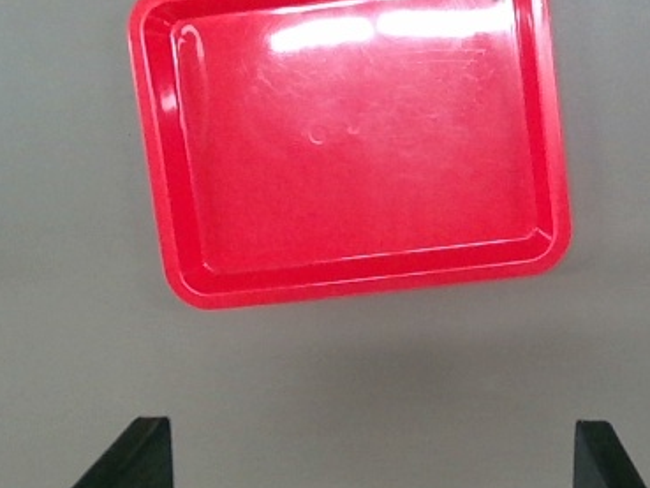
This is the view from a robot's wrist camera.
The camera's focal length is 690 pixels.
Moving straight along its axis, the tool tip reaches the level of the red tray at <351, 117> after 0.412 metres.
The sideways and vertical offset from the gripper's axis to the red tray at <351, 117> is 0.045 metres left and 0.076 metres up.
